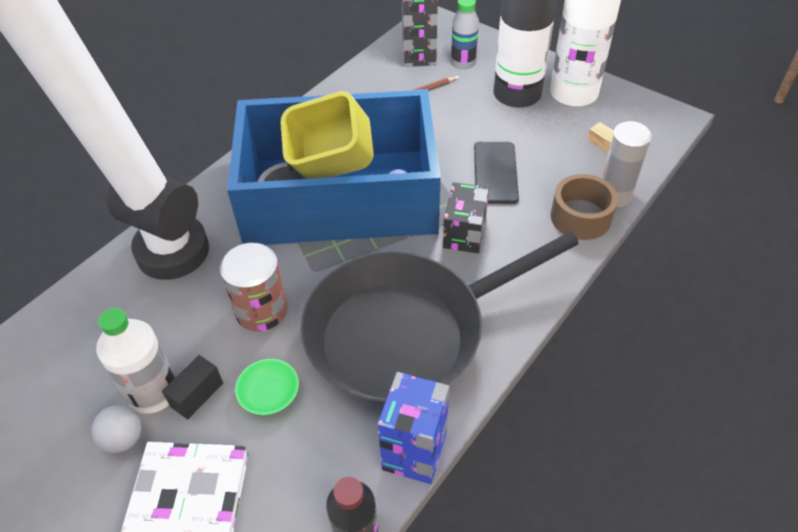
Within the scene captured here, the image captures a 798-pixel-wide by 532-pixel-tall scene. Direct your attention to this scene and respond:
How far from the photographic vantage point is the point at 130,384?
0.882 metres

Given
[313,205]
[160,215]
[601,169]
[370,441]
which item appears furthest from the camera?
[601,169]

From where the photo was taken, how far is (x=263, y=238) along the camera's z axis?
1106mm

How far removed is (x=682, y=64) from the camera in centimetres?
241.6

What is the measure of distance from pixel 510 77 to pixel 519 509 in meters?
0.852

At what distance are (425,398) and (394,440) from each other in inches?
2.25

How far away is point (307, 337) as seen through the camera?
96.3 centimetres

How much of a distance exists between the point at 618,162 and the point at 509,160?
0.634 ft

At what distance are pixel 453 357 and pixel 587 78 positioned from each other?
588 millimetres

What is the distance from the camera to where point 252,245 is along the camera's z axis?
97.0 cm

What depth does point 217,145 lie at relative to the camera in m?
2.209

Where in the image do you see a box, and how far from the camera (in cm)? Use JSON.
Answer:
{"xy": [465, 217], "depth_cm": 105.4}

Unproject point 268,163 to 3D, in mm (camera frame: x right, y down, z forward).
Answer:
(-220, -172, 1228)

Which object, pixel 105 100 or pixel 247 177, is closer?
pixel 105 100

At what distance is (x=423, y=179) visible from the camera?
1.032m

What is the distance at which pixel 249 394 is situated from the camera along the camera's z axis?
37.36 inches

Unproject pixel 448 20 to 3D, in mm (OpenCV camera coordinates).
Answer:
(101, -500, 1490)

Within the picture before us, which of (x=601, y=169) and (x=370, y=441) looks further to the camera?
(x=601, y=169)
